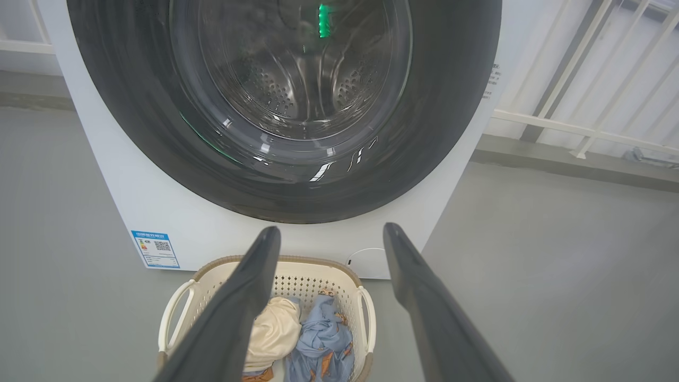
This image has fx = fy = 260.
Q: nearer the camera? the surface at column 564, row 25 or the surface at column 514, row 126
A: The surface at column 564, row 25 is closer to the camera.
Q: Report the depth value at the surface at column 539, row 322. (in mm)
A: Roughly 577 mm.
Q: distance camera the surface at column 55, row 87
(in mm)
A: It's about 955 mm away.
